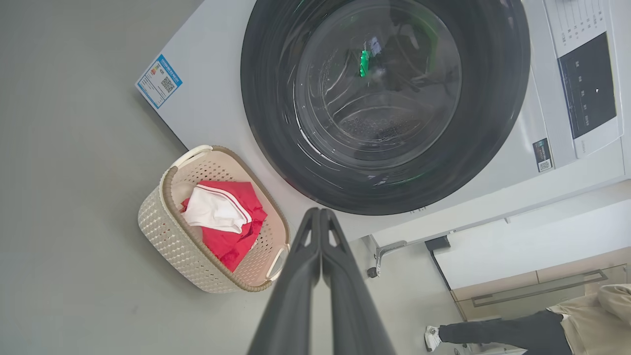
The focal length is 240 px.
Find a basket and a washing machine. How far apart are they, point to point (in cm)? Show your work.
Basket: pixel (211, 163), depth ~ 50.8 cm
Washing machine: pixel (393, 106), depth ~ 46.4 cm
Offset in the image plane ~ 38.5 cm
Depth offset = 50.8 - 46.4 = 4.4 cm
Distance = sqrt(offset in the image plane**2 + depth offset**2) = sqrt(38.5**2 + 4.4**2) = 38.8 cm
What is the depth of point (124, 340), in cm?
38.2
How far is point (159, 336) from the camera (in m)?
0.434
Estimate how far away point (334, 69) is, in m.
0.448
